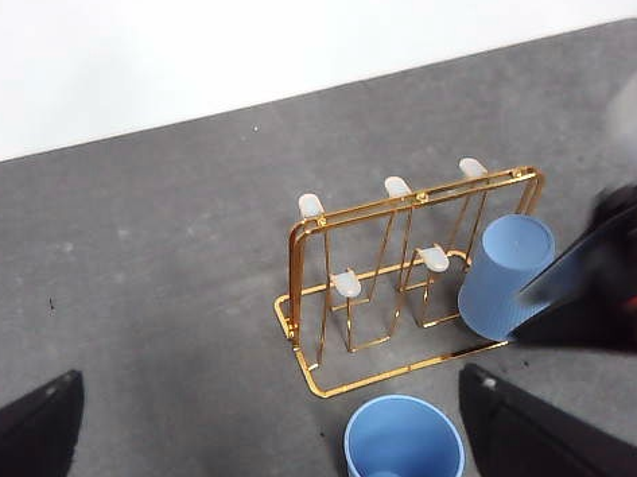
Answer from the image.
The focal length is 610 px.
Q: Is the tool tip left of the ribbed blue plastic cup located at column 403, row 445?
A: yep
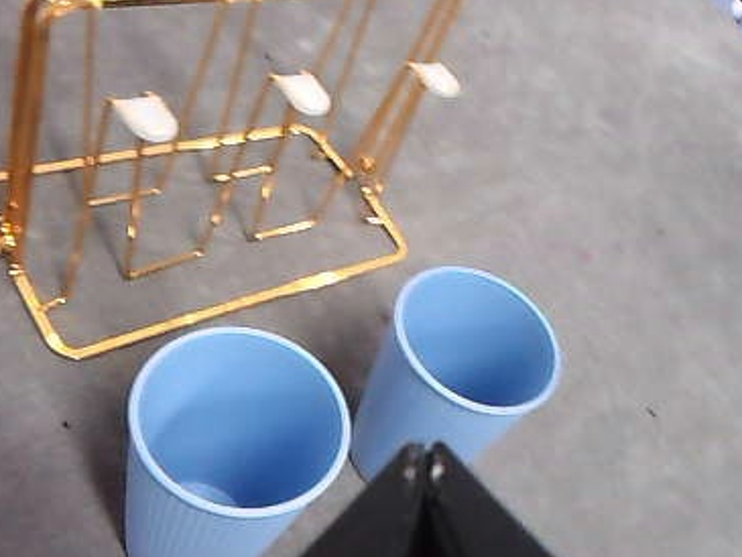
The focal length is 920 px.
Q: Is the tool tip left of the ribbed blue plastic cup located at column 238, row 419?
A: nope
